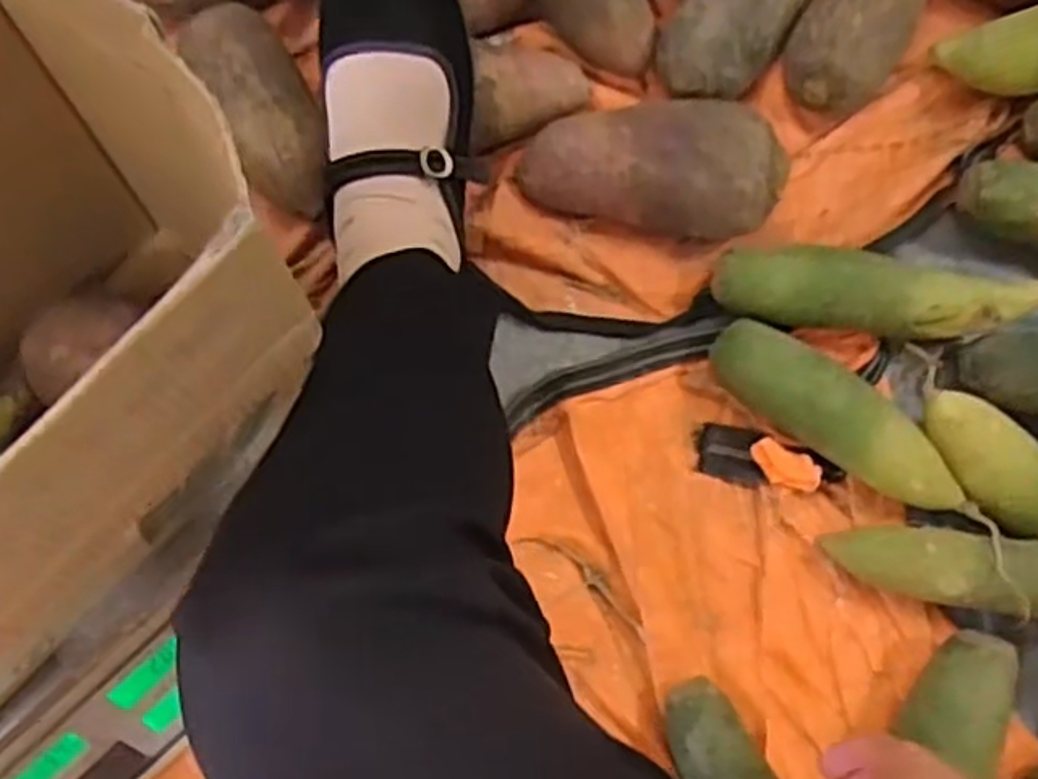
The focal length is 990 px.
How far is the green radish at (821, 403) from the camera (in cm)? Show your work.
Edges: (715, 342), (966, 499)
Physical size ≈ 19.6 cm
Size in pixels = √((966 - 715)² + (499 - 342)²) = 296 px
Distance = focal length · physical size / size in pixels = 990 · 19.6 / 296 = 65.6 cm
